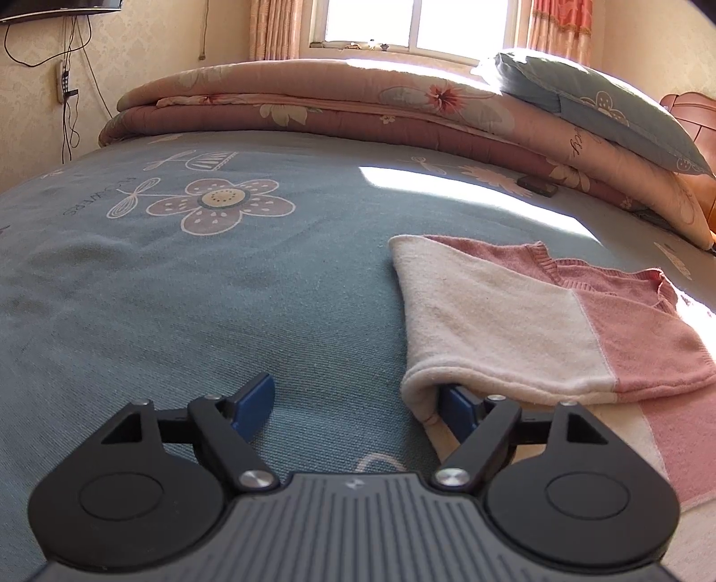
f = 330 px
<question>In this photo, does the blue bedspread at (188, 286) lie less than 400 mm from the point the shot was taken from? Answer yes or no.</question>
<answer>Yes</answer>
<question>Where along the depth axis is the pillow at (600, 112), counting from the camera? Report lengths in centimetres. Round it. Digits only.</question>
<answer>51</answer>
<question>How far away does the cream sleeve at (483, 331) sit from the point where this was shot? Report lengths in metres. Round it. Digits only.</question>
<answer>0.17</answer>
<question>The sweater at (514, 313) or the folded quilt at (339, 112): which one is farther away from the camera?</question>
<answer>folded quilt</answer>
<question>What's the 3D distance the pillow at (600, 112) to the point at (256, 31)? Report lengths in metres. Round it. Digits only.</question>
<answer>2.24</answer>
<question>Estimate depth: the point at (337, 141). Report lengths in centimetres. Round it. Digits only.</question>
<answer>66</answer>
